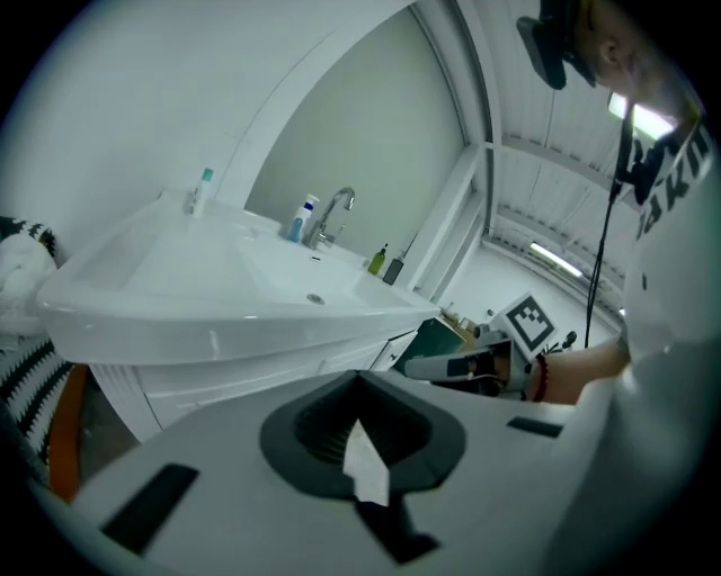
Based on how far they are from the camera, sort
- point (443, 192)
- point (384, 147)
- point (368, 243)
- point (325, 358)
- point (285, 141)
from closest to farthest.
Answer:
1. point (325, 358)
2. point (285, 141)
3. point (384, 147)
4. point (368, 243)
5. point (443, 192)

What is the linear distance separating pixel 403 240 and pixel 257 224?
1412mm

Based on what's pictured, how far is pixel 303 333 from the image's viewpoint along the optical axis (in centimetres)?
19.9

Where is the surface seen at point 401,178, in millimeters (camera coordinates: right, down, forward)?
(347, -848, 1120)

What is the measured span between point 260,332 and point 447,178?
2212 millimetres

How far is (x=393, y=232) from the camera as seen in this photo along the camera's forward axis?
4.703 feet

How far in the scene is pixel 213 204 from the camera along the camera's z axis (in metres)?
0.384

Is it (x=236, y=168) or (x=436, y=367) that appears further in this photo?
(x=236, y=168)

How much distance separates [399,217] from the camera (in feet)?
4.497

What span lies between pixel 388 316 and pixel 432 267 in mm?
2523

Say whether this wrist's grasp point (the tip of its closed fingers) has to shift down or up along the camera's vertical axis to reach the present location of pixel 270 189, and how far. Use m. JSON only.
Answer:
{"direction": "up", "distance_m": 0.499}

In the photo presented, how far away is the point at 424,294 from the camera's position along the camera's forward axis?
2.688 metres

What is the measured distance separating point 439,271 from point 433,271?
4.30 inches

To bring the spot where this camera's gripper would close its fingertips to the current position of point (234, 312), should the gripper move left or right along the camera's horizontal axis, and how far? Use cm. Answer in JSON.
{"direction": "left", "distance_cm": 11.7}

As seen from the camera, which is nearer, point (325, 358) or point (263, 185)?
point (325, 358)

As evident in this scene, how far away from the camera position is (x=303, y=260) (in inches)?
22.99

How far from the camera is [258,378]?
22.6 cm

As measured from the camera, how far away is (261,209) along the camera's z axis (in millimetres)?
664

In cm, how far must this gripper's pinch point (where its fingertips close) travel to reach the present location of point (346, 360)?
33.8

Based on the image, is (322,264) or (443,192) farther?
(443,192)

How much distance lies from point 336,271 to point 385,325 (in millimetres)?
392

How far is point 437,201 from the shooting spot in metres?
1.636

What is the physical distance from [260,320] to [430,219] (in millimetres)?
1950

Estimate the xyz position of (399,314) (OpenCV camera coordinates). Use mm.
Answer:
(110, 61, 416)

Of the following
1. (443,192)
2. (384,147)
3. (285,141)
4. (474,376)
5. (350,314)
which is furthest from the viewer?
(443,192)

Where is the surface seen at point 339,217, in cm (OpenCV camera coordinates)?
(-9.6, -44.0, 97.4)

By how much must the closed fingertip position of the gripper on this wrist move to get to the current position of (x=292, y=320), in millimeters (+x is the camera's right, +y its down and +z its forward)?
(-77, -21, 66)
